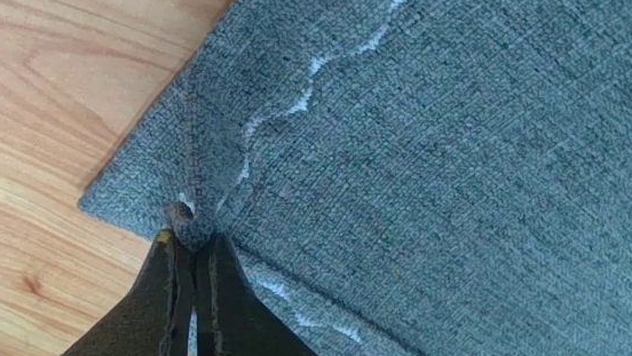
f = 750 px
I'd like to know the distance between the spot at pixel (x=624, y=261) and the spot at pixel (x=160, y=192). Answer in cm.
11.0 cm
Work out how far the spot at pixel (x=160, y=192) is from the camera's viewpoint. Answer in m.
0.169 m
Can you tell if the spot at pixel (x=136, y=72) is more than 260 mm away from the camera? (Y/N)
N
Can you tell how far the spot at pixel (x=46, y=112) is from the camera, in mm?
154 mm
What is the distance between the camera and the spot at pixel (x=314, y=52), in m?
0.143 m
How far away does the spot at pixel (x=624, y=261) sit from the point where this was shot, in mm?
188 mm
